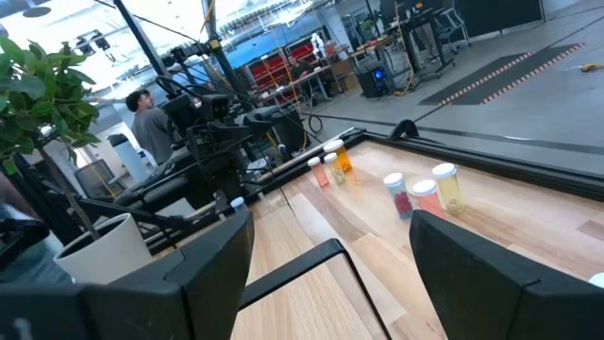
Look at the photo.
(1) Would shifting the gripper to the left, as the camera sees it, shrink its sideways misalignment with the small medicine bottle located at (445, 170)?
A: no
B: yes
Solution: A
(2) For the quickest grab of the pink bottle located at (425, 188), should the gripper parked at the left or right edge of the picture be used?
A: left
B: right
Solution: B
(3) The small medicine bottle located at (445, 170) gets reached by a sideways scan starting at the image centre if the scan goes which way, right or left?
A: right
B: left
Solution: A
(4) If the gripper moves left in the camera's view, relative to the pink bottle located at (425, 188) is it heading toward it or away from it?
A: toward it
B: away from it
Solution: B
